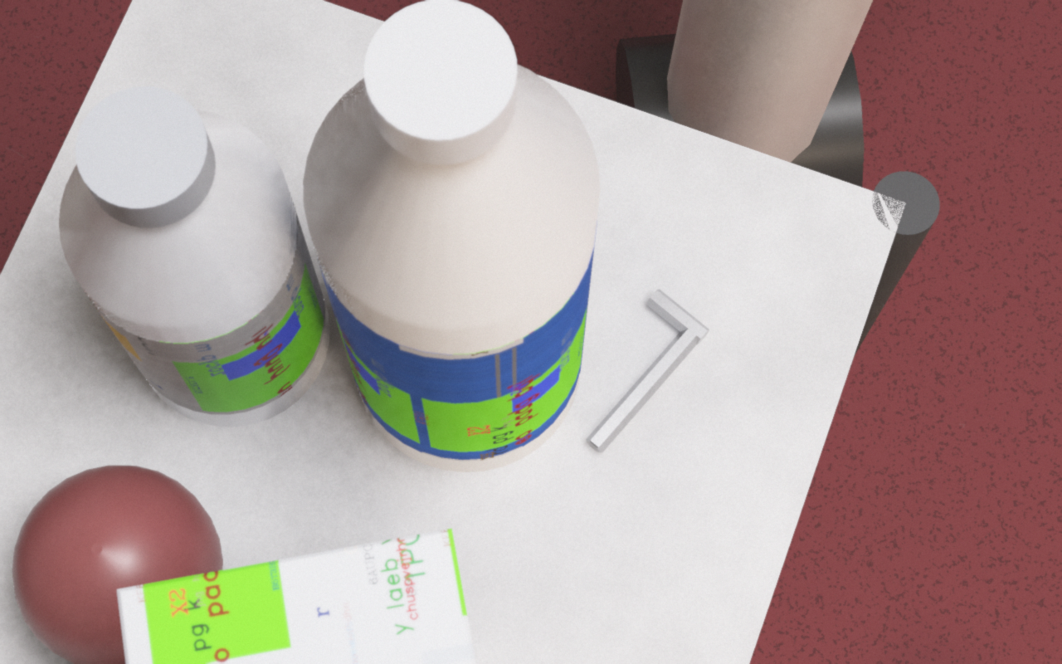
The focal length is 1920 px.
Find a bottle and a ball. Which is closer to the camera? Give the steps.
Bottle: pixel (455, 239), depth ~ 40.8 cm
Ball: pixel (105, 554), depth ~ 50.2 cm
Depths: 40.8 < 50.2
Answer: bottle
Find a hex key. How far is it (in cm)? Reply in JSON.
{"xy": [654, 372], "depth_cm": 57.0}
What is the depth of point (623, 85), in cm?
98.3
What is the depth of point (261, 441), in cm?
56.9
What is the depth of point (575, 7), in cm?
114.1
